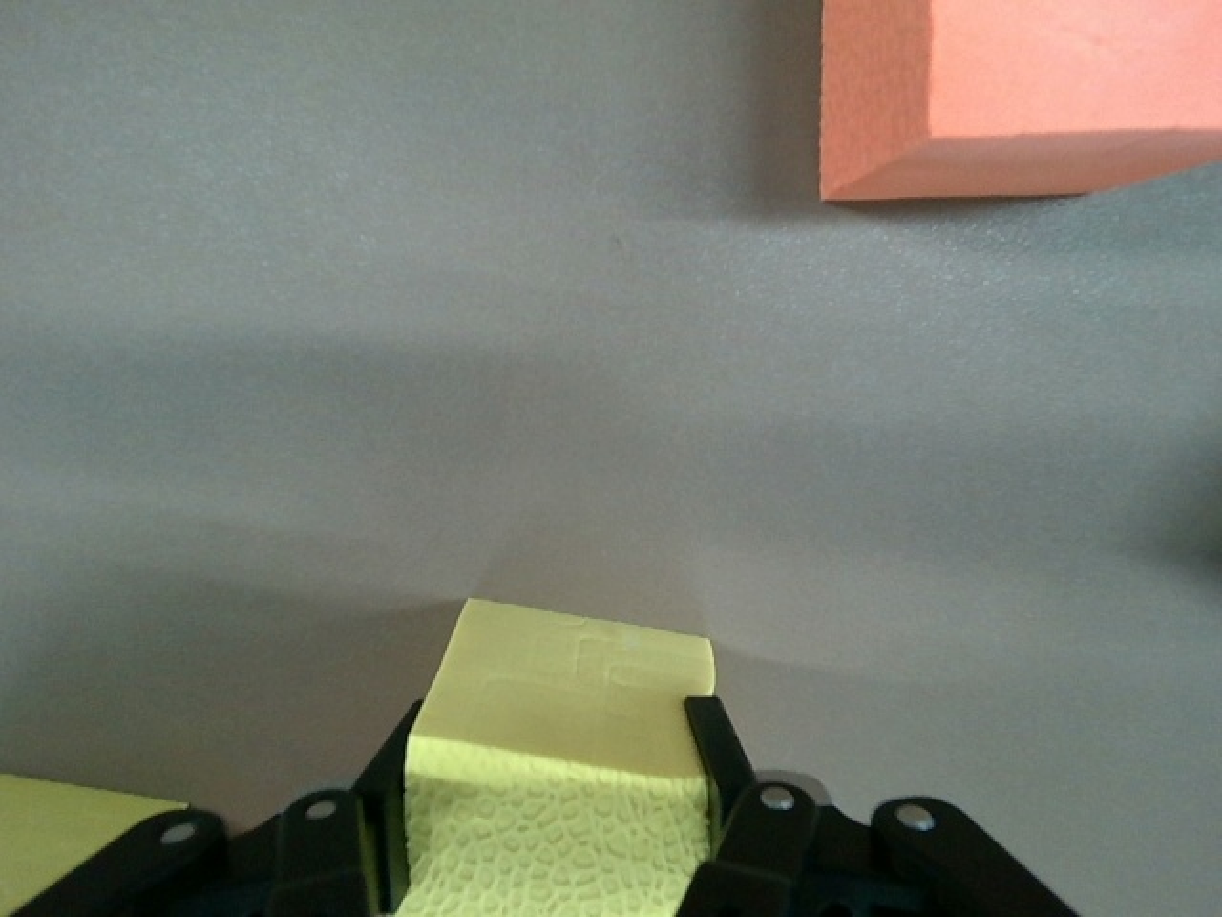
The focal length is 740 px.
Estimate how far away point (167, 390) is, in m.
0.17
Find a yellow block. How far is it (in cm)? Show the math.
Location: (558, 788)
Opposite edges: (407, 756), (701, 770)
Apparent span = sqrt((701 - 407)**2 + (770 - 756)**2) = 294 px
Physical span ~ 4.9 cm
Depth = focal length * physical span / apparent span = 740 * 4.9 / 294 = 12.3 cm
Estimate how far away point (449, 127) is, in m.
0.16
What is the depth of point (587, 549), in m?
0.18
